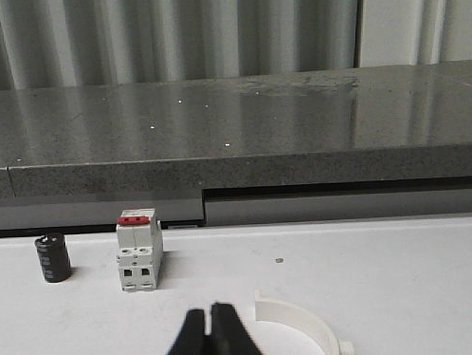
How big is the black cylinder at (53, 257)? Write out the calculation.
True size: about 5.3 cm
Edge pixels: (47, 233), (59, 281)
Size in pixels = sqrt((59 - 47)^2 + (281 - 233)^2) = 49 px
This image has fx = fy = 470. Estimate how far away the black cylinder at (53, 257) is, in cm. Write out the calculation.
Distance from the camera = focal length * true size / size in pixels = 470 * 5.3 / 49 = 50.8 cm
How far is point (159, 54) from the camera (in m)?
1.09
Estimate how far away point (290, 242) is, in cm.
54.8
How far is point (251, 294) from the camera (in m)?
0.46
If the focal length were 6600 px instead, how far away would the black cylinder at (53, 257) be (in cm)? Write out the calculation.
Distance from the camera = focal length * true size / size in pixels = 6600 * 5.3 / 49 = 713.9 cm
